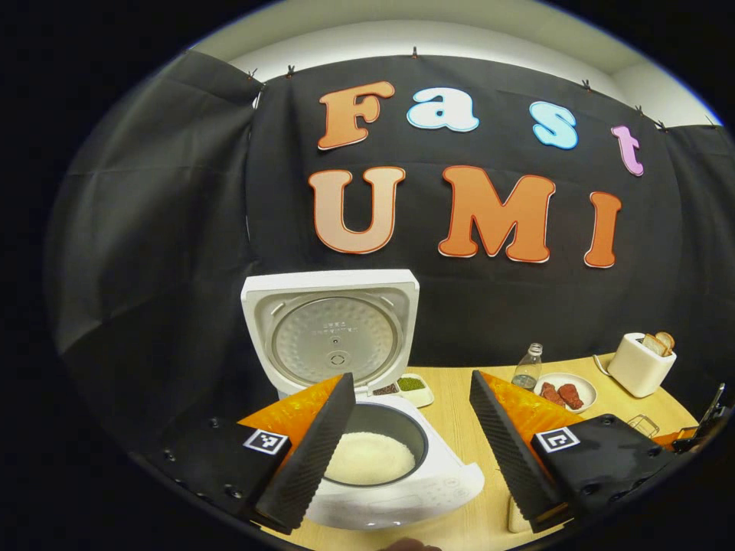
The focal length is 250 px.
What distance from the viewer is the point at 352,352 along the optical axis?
0.352 m

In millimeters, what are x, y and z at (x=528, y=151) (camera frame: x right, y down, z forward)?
(500, -472, 573)

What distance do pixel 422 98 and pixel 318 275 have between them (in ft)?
2.680

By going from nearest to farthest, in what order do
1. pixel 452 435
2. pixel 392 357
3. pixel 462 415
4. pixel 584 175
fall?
pixel 392 357 → pixel 452 435 → pixel 462 415 → pixel 584 175

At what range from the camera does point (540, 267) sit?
642mm

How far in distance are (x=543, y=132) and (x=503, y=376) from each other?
0.951 meters

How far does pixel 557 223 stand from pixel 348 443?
34.81 inches

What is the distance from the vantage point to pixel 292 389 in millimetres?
367

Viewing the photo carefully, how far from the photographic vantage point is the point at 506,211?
2.086ft

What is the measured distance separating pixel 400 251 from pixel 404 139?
1.411 ft

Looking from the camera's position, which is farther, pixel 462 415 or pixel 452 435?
pixel 462 415

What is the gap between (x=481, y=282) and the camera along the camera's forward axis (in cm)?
70.5

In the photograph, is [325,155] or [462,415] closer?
[462,415]

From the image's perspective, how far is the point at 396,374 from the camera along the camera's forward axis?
36.8 centimetres

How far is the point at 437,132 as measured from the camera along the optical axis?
2.130ft

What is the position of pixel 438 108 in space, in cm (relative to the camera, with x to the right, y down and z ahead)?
(20.7, -65.6, 62.9)

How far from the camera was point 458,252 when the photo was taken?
707mm

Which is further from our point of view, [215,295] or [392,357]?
[215,295]

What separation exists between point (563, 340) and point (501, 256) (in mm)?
453

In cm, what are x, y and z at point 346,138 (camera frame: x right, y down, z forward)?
(-9.8, -54.8, 74.7)

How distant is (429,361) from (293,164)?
98.6 cm

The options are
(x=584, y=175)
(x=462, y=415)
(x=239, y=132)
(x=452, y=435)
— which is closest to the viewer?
(x=452, y=435)

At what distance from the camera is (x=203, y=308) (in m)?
0.683
